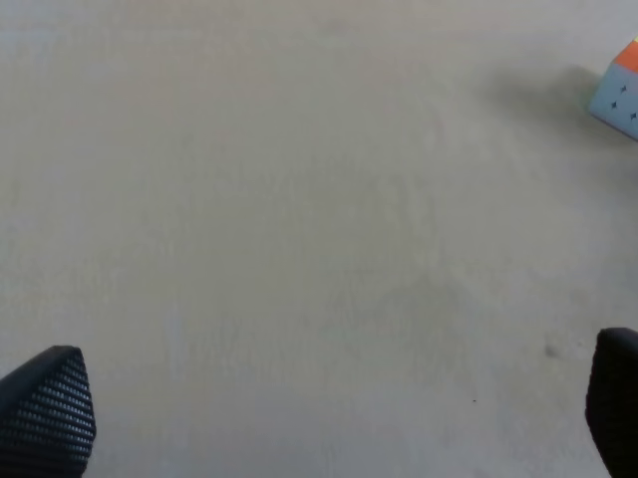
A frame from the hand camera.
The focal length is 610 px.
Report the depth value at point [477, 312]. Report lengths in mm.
around 405 mm
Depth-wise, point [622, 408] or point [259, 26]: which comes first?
point [622, 408]
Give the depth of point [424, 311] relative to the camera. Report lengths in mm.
around 402 mm
